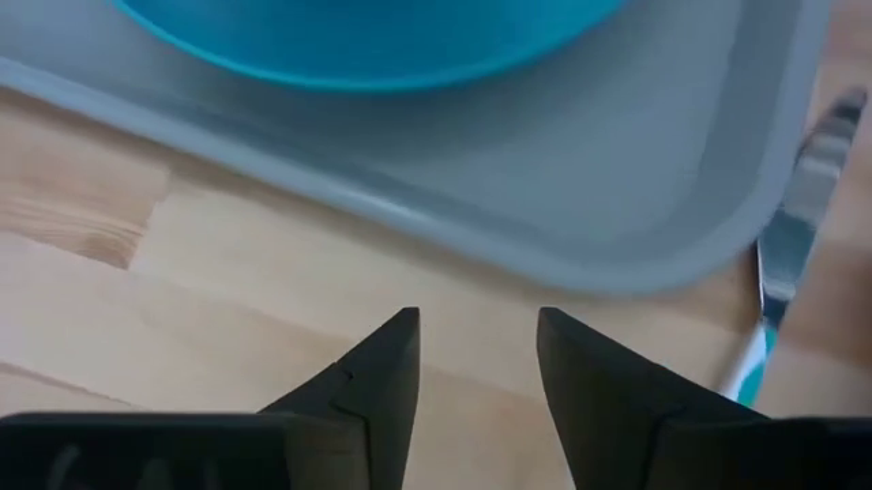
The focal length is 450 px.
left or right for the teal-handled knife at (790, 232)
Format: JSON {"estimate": "right"}
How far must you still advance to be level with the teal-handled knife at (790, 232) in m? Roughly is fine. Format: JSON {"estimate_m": 0.06}
